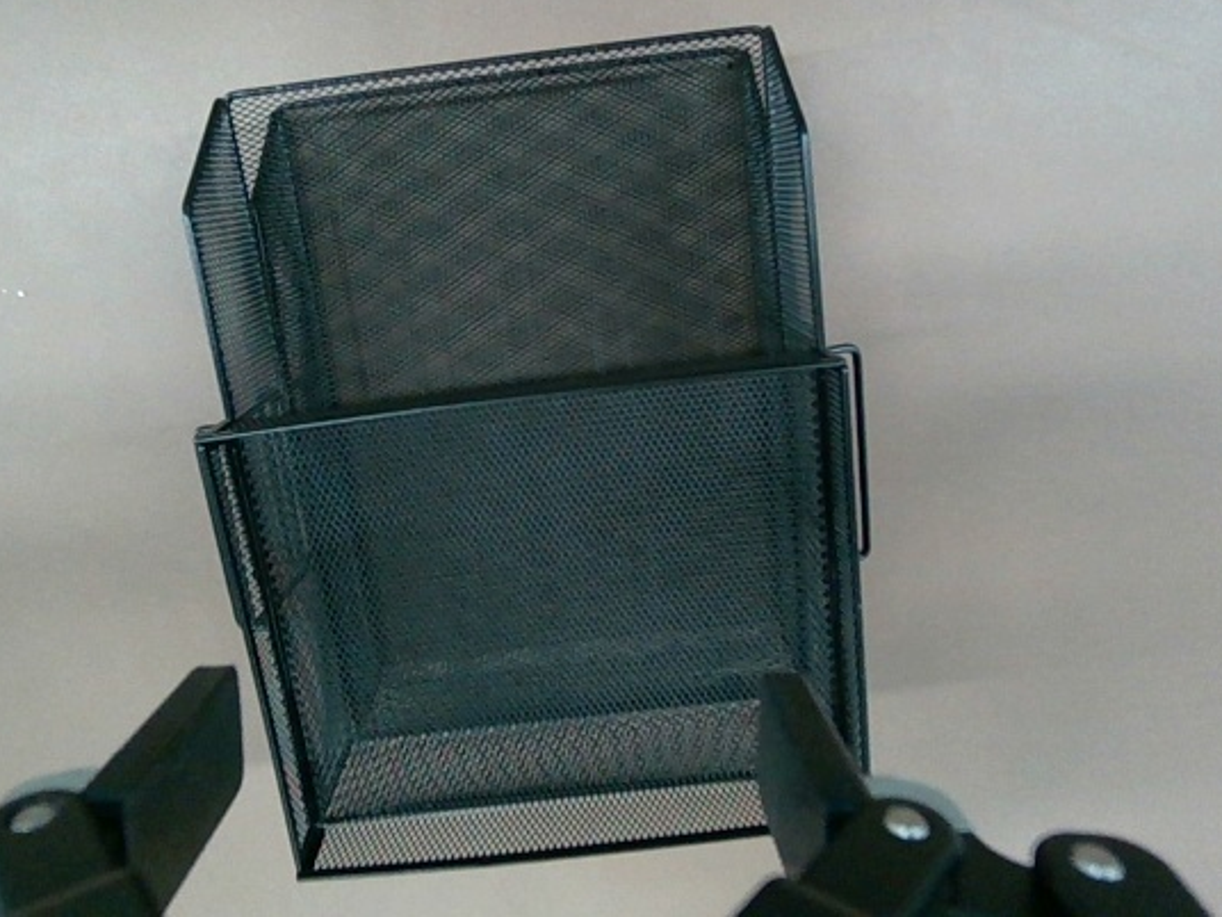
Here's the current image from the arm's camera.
From the viewpoint of this photo, the basket is 18.9 inches away.
Measured along its longest side, the basket is about 14.7 inches.
The width across the basket works out to 10.2 inches.
